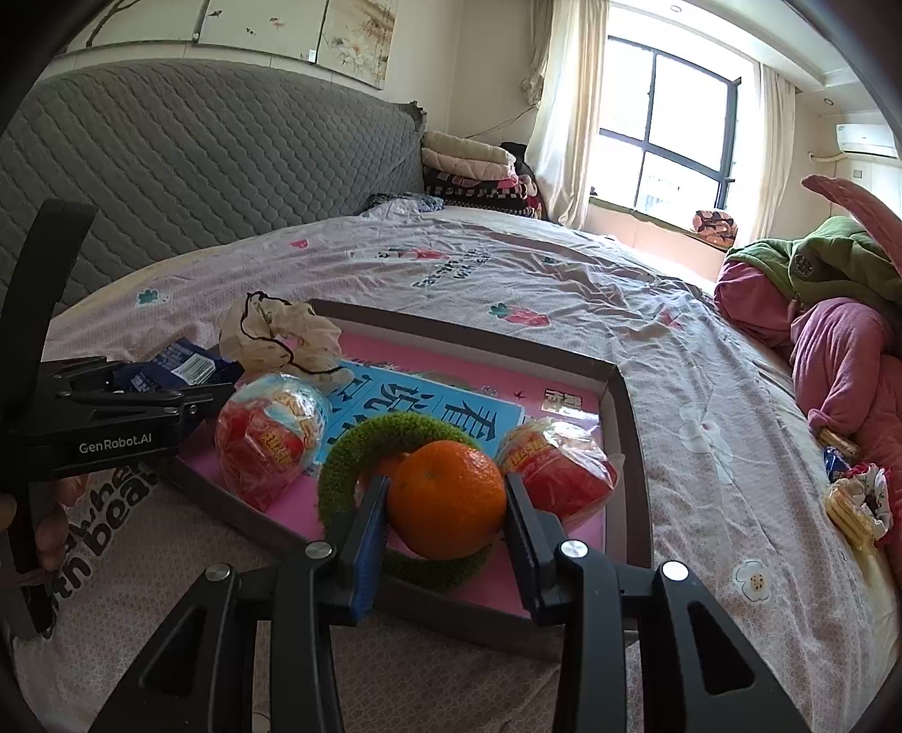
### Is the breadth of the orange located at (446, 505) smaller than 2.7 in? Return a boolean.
true

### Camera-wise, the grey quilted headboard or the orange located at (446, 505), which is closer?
the orange

